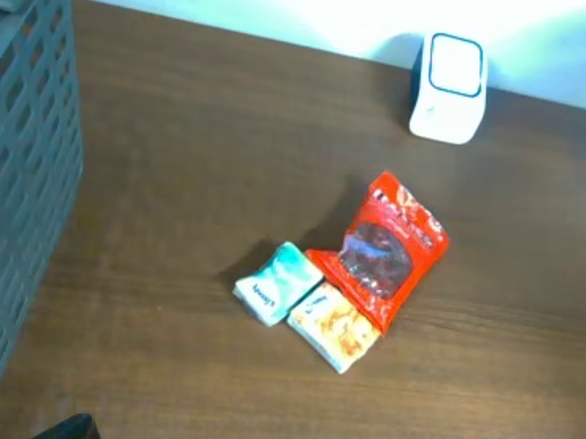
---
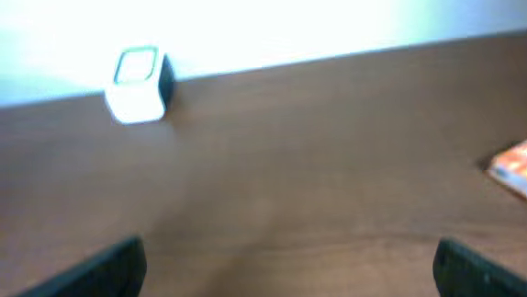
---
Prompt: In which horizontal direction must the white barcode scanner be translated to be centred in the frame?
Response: right

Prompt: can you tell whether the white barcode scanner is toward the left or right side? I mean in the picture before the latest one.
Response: right

